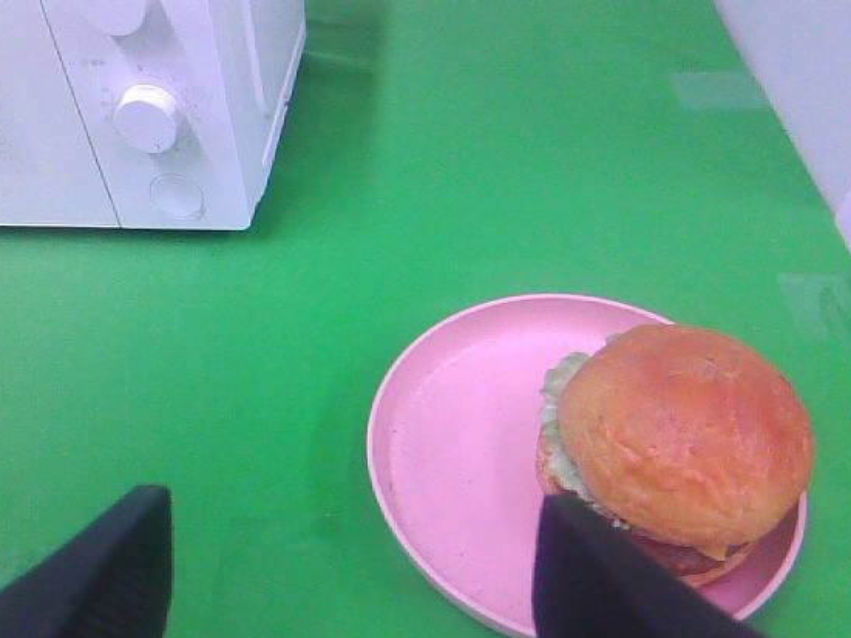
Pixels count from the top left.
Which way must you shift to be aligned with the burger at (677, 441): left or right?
Pretty sure it's right.
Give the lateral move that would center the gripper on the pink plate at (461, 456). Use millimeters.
58 mm right to line up with the pink plate at (461, 456).
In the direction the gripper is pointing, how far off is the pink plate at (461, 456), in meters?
Estimated 0.26 m.
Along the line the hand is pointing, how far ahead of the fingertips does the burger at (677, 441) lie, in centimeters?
17 cm.
